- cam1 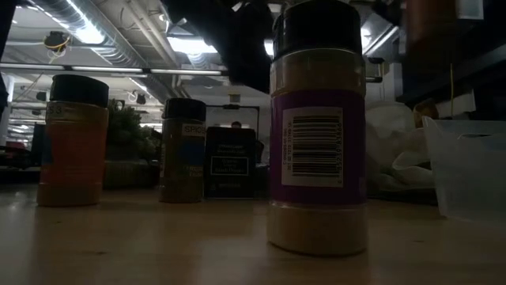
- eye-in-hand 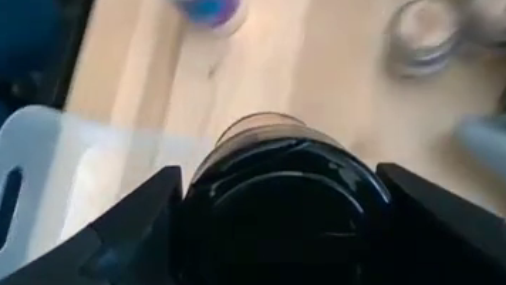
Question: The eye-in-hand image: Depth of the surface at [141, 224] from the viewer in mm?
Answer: Seen from the camera, the surface at [141, 224] lies at a depth of 74 mm.

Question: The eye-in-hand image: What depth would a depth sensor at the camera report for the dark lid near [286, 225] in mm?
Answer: Relative to the camera, the dark lid near [286, 225] sits at a depth of 86 mm.

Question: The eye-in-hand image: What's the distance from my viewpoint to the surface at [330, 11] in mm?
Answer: The distance from the camera to the surface at [330, 11] is 344 mm.

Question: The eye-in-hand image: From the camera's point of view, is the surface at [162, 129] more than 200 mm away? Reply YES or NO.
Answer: YES

